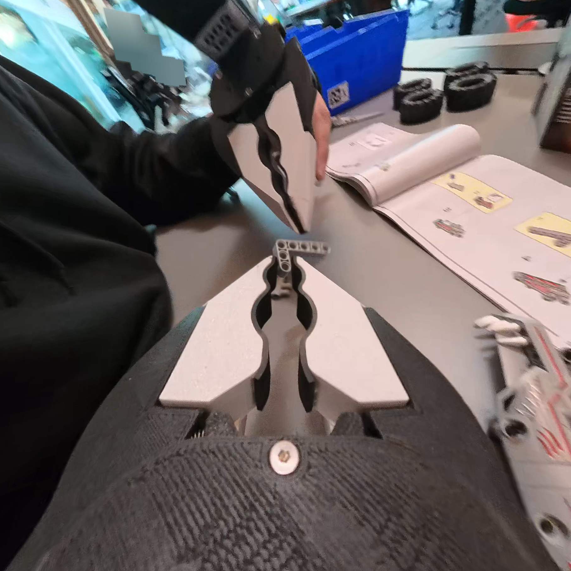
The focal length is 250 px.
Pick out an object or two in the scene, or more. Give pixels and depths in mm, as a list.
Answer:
- grey table (390, 273): 210 mm
- booklet (472, 214): 221 mm
- grey L-shaped beam (301, 247): 157 mm

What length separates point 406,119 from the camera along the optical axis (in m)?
0.37

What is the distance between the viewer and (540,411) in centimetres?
11.3

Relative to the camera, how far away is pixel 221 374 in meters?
0.07

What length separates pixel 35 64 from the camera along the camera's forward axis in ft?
11.99

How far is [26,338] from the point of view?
0.15 metres

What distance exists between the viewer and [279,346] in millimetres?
198

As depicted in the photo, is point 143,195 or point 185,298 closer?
point 185,298

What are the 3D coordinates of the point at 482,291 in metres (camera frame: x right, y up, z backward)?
(0.136, -0.004, -0.176)

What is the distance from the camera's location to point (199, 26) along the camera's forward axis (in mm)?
168

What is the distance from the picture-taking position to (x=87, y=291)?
0.20 m

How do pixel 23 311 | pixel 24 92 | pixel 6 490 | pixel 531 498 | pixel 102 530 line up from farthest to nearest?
1. pixel 24 92
2. pixel 23 311
3. pixel 6 490
4. pixel 531 498
5. pixel 102 530

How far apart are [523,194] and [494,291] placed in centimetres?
11.2

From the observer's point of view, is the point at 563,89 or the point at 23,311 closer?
the point at 23,311

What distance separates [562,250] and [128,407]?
0.868ft

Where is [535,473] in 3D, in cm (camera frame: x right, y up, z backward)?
(10.1, -7.6, -10.5)

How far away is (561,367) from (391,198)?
7.84 inches

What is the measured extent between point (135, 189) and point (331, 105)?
375mm
